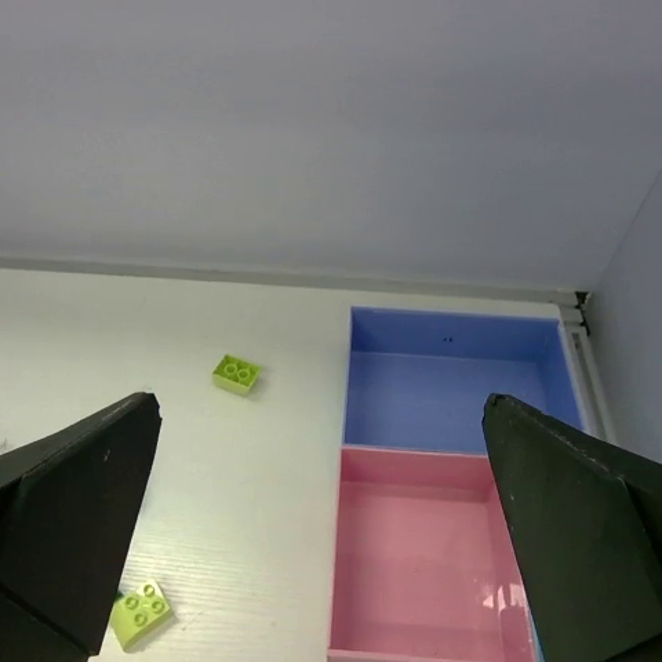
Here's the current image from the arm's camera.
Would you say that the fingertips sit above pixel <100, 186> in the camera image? no
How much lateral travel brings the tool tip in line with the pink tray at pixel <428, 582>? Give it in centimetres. 9.6 right
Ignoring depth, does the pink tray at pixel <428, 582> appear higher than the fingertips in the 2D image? no
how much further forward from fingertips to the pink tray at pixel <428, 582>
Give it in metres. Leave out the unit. 0.062
